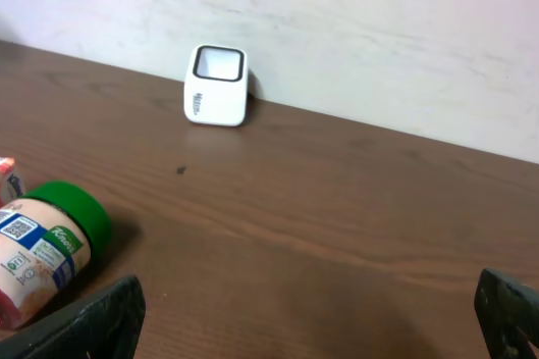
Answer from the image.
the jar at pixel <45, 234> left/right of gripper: Left.
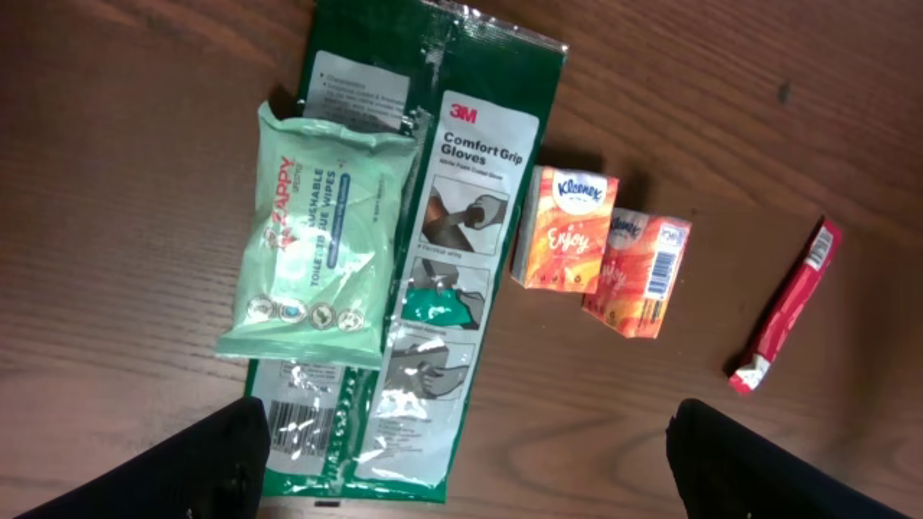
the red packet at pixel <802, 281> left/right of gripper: Right.
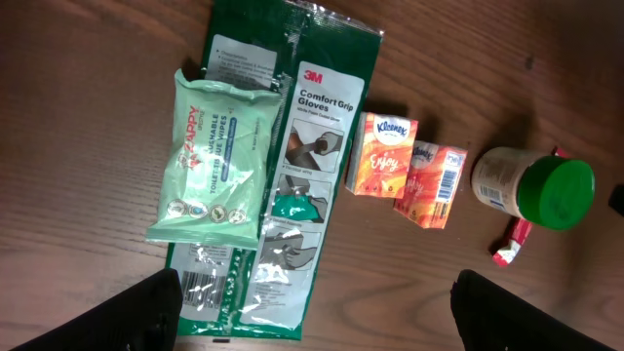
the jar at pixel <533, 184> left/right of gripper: Right.
